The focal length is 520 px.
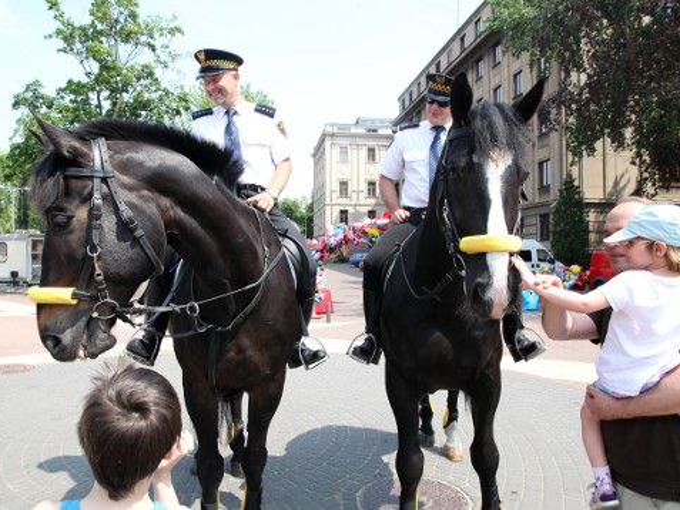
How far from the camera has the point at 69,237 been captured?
2176 mm

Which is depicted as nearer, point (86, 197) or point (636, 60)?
point (86, 197)

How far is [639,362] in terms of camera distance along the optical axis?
2.10 meters

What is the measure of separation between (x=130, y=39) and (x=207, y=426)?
23891 millimetres

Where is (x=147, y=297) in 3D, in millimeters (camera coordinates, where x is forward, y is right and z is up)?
(3697, -1379, -302)

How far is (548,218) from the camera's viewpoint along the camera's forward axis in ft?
107

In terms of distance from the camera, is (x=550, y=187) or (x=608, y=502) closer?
(x=608, y=502)

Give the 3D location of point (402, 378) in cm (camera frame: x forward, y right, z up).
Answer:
(326, 40, -78)

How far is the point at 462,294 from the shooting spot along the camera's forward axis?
2933 millimetres

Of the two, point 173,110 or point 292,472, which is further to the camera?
point 173,110

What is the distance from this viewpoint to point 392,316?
11.0 ft

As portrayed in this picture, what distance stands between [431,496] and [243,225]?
2.55 metres

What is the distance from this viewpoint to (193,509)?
12.5 ft

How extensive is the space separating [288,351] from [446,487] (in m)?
1.80

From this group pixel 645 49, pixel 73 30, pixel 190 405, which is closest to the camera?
pixel 190 405

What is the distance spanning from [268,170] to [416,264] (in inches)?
58.3

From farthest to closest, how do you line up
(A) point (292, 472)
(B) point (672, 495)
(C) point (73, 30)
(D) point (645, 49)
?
(C) point (73, 30) > (D) point (645, 49) > (A) point (292, 472) > (B) point (672, 495)

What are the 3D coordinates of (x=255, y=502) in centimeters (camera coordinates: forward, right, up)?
(334, -54, -160)

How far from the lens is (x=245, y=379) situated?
10.4ft

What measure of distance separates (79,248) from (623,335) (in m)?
2.29

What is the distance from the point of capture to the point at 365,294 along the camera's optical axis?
4110mm

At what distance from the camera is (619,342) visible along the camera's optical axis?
7.05 ft

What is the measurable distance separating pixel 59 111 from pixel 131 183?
23.1 m
